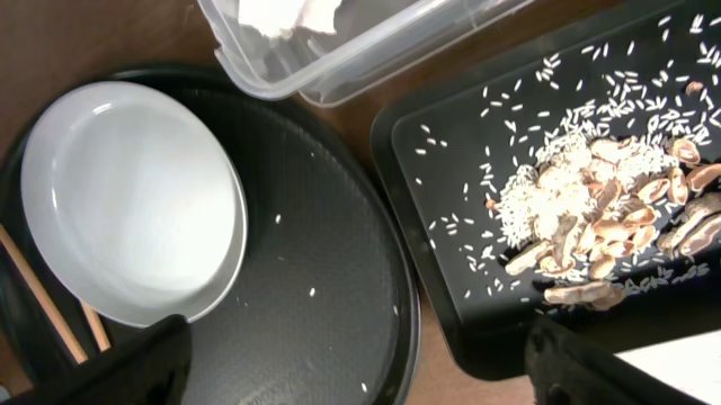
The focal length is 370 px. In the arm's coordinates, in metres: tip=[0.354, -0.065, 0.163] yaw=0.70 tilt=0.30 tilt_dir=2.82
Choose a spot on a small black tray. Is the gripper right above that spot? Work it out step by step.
Small black tray: pixel (671, 313)
Where the gripper would land: (396, 212)
Error right in the picture ~ 0.174 m
Error up in the picture ~ -0.057 m
Picture right, in the arm's axes = (cos(yaw), sin(yaw)) = (cos(0.70), sin(0.70)) = (0.765, 0.644)
Picture up, in the arm's axes = (-sin(yaw), cos(yaw)) = (-0.644, 0.765)
Move = error right * picture right + error up * picture up = 0.174 * (0.765, 0.644) + (-0.057) * (-0.644, 0.765) = (0.170, 0.068) m
Goal = tip + move = (0.354, -0.065) + (0.170, 0.068) = (0.524, 0.003) m
Distance to move = sqrt(0.170**2 + 0.068**2) = 0.183 m
Lined up (within 0.02 m)? 0.183 >= 0.02, so no
